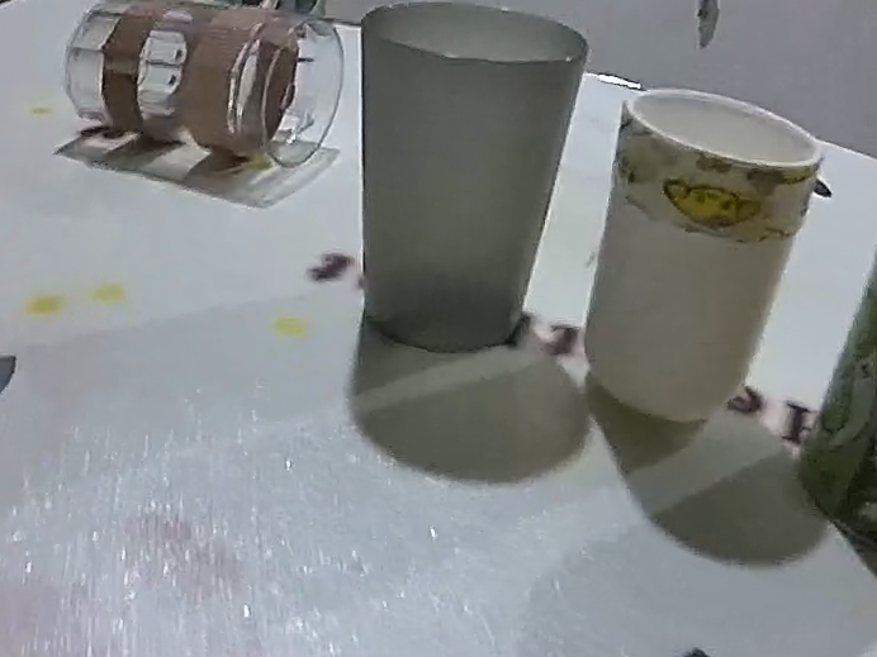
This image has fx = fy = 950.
> Seen from the camera, is the motion left or right when the hand shifts sideways from where the white mug at [712, 182] is to where the grey tumbler at [465, 91] is?
Left.
> Does a push to the right in the image carry the grey tumbler at [465, 91] toward or away from the white mug at [712, 182]?
Toward.
